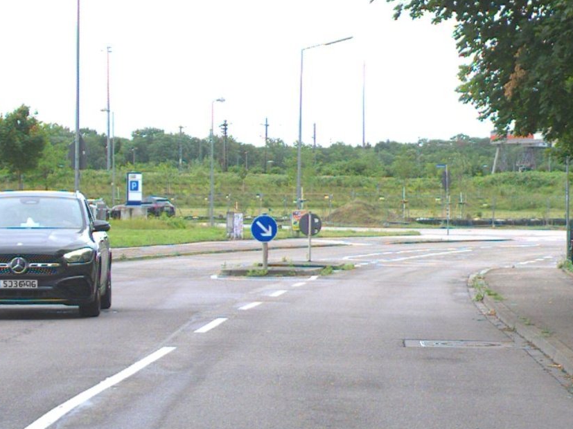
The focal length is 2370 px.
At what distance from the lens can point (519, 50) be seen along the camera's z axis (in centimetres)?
3065

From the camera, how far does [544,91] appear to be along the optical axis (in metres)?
31.7

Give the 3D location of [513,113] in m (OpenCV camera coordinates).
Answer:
(3.02, -1.33, 31.52)

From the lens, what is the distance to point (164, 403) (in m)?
16.5

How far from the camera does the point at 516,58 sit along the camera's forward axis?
30.9 m

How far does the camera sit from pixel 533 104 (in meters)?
31.1

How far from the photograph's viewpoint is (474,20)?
3132cm

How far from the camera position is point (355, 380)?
19.3 meters

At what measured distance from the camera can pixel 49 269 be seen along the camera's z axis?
29.2 m

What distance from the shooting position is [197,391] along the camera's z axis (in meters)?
17.4
